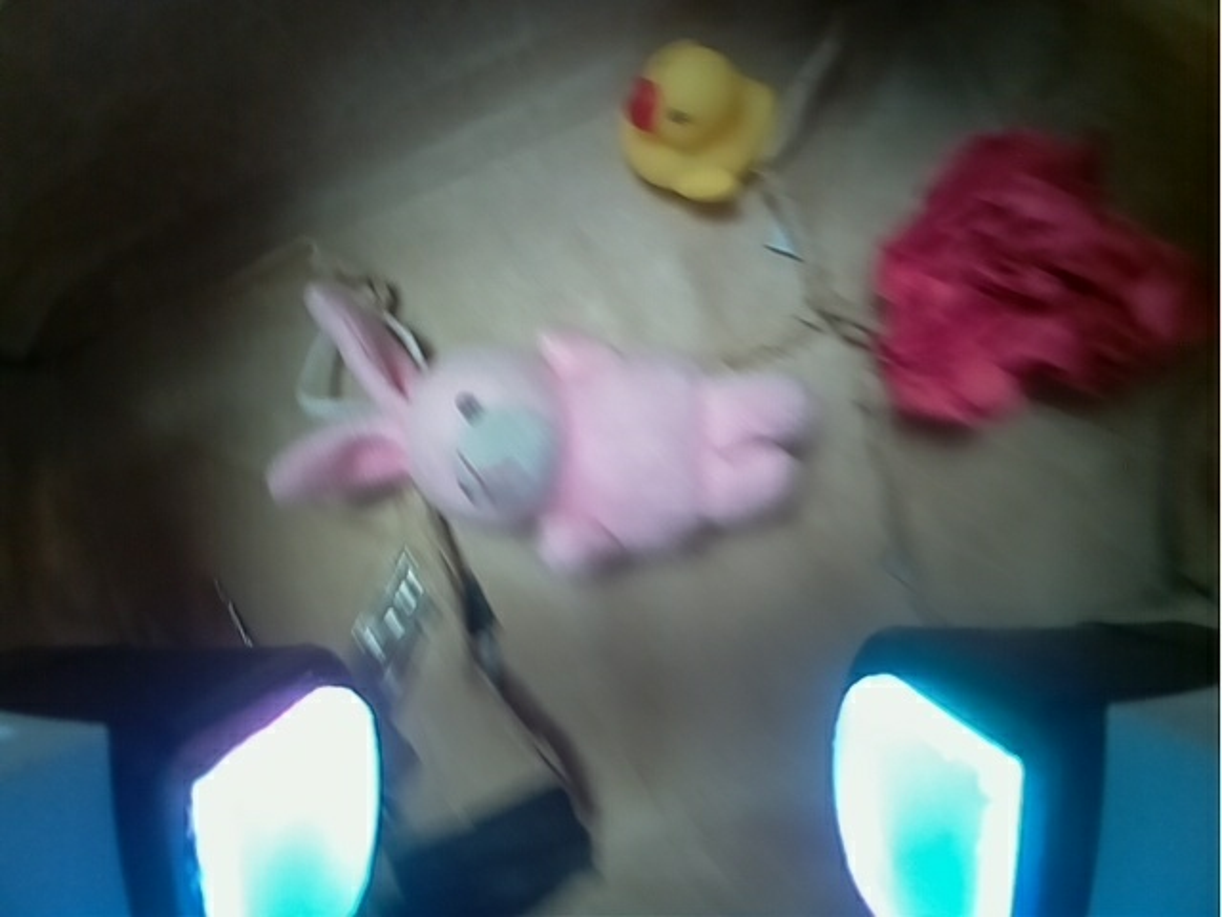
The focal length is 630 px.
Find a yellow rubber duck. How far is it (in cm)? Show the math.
Position in the image: (695, 125)
Opposite edges: (665, 189), (729, 61)
Size in pixels = √((729 - 665)² + (189 - 61)²) = 143 px
Actual size ≈ 2.8 cm
Distance = focal length × actual size / size in pixels = 630 × 2.8 / 143 = 12.3 cm
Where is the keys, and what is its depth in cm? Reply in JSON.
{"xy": [390, 612], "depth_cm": 14.7}
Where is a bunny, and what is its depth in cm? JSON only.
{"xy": [573, 449], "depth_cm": 11.9}
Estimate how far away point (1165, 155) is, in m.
0.112
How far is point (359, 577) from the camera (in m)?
0.149
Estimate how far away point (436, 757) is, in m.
0.144
